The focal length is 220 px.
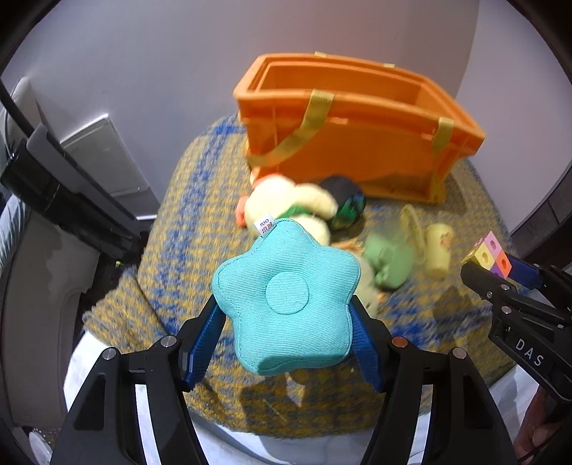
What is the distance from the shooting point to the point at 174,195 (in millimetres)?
293

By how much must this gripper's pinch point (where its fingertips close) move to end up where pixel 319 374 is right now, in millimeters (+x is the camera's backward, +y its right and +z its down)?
(-48, 32, 90)

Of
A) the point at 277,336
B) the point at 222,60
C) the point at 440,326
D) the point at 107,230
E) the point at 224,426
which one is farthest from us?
the point at 107,230

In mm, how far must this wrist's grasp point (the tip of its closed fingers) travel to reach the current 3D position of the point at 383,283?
111

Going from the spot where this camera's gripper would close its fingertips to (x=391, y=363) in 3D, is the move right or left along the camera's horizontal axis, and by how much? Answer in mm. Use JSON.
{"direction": "right", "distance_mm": 38}

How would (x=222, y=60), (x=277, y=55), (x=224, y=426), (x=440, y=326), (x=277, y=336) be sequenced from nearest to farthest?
(x=277, y=336), (x=224, y=426), (x=440, y=326), (x=277, y=55), (x=222, y=60)

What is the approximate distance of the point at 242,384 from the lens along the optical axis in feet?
0.572

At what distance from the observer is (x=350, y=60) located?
23.9 centimetres

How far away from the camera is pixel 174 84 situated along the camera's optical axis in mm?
359

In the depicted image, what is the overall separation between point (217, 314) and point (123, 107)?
0.625 m

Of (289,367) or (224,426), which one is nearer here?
(289,367)

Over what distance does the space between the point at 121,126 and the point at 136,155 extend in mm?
119

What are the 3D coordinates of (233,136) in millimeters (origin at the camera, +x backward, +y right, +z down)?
(-358, -94, -192)

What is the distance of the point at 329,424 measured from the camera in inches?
5.97

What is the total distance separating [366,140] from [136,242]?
0.731m

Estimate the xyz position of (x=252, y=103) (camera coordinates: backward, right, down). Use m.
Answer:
(-0.169, -0.030, -0.126)

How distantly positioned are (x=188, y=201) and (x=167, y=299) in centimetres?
14.0

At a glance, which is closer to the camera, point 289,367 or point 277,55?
point 289,367

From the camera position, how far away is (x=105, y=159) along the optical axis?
0.510 m

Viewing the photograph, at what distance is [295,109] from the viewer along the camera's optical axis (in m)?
0.171

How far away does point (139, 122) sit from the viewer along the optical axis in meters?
0.431

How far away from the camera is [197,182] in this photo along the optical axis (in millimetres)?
302

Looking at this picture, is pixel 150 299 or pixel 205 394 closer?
pixel 205 394

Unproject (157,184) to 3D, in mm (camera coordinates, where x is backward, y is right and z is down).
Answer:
(-652, -444, -201)

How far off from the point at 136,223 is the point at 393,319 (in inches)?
28.96

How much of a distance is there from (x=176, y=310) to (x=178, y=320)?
12 millimetres

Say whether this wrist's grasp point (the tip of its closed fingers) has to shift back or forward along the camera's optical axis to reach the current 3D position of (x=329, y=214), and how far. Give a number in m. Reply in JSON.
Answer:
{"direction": "forward", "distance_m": 0.084}
